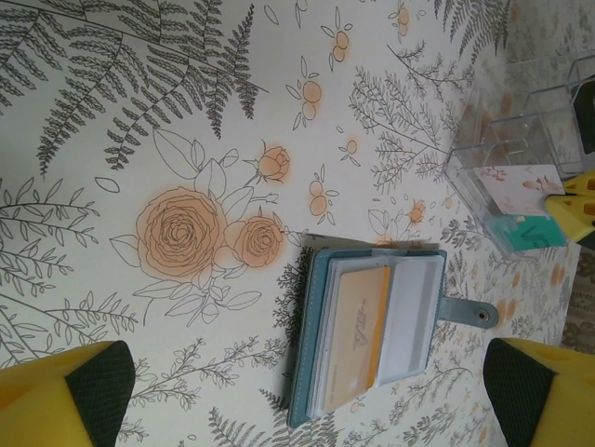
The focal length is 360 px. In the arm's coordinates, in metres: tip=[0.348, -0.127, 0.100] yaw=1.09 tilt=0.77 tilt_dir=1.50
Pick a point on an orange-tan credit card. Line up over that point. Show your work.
Orange-tan credit card: pixel (358, 326)
Where the gripper would land: (175, 280)
Offset right in the picture ≈ 0.108 m
Offset up in the picture ≈ -0.052 m
Picture right, in the arm's axes = (cos(yaw), sin(yaw)) = (cos(1.09), sin(1.09)) = (0.462, 0.887)
Picture up, in the arm's axes = (-sin(yaw), cos(yaw)) = (-0.887, 0.462)
Move = offset right * picture right + offset up * picture up = 0.108 * (0.462, 0.887) + (-0.052) * (-0.887, 0.462) = (0.096, 0.072) m
Goal = tip + move = (0.348, -0.127) + (0.096, 0.072) = (0.444, -0.055) m
Length of the move = sqrt(0.096^2 + 0.072^2) = 0.120 m
Lined up before moving (within 0.02 m)? 0.120 >= 0.02, so no
